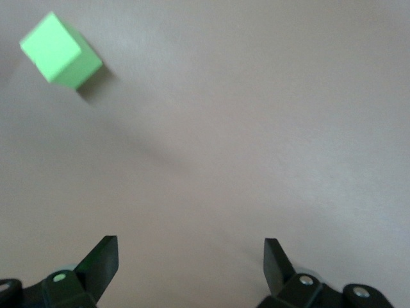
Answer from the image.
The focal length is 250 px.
Q: Depth to the green block at x=60, y=50, please.
A: 311 millimeters, roughly.
Q: Depth to the spot at x=64, y=9, please.
A: 365 millimeters, roughly.
Q: Depth to the spot at x=337, y=281, please.
A: 380 millimeters, roughly.
Q: Depth to the spot at x=354, y=166, please.
A: 363 millimeters, roughly.
Q: Depth to the spot at x=38, y=201, please.
A: 395 millimeters, roughly.
